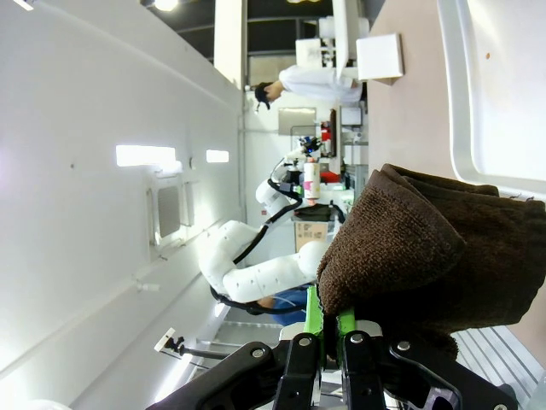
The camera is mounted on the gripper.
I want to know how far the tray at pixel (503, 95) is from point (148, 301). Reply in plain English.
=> Measured in 3D, the distance from the tray at pixel (503, 95) to point (148, 301) is 2.99 m.
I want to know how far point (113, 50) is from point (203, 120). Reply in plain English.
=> Measured in 3D, the distance from point (113, 50) to point (203, 120) is 2.11 m.
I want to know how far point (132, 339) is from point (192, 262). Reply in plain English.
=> Measured in 3D, the distance from point (132, 339) to point (192, 262) is 1.51 m.
